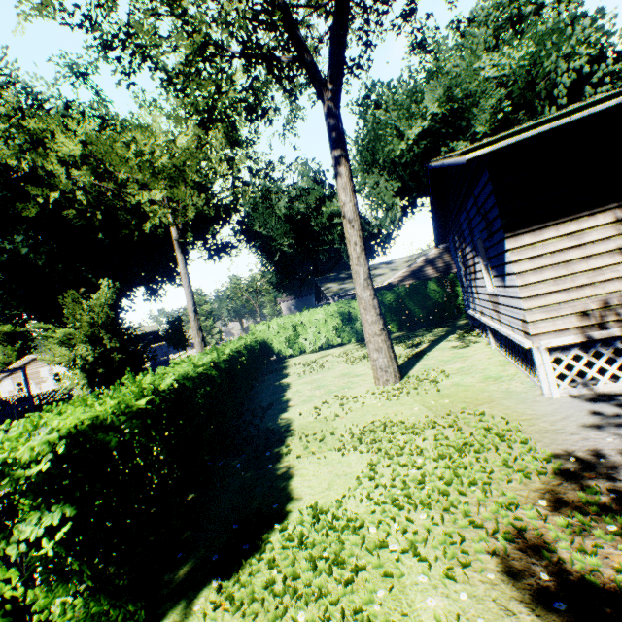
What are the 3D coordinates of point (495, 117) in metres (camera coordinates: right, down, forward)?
(12.75, -13.42, 21.53)

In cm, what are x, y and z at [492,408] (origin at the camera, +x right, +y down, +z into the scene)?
(348, 188, 597)

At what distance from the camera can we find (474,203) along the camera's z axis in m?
7.59

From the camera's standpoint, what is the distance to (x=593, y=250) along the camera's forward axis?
17.7 feet

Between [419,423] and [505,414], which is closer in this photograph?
[505,414]

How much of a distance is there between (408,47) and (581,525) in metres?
40.1

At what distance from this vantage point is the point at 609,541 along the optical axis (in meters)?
2.75

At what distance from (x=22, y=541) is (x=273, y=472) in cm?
377

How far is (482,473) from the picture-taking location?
4121 millimetres

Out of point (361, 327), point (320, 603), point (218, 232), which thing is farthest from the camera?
point (218, 232)

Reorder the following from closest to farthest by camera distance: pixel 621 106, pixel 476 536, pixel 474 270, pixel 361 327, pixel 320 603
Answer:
pixel 320 603, pixel 476 536, pixel 621 106, pixel 474 270, pixel 361 327

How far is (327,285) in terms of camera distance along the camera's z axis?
26.9 m

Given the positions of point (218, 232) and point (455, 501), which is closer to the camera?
point (455, 501)

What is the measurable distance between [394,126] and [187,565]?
94.8 ft

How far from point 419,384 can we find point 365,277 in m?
3.40

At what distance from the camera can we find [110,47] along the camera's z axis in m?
8.61

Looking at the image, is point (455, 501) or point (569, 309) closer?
point (455, 501)

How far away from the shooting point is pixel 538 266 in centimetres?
570

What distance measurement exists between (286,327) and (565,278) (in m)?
17.0

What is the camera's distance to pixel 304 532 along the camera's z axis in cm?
386

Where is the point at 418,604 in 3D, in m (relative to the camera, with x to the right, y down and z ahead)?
(0.91, 2.48, 2.62)

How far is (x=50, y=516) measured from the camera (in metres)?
2.40

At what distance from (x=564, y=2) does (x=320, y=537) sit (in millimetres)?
42502
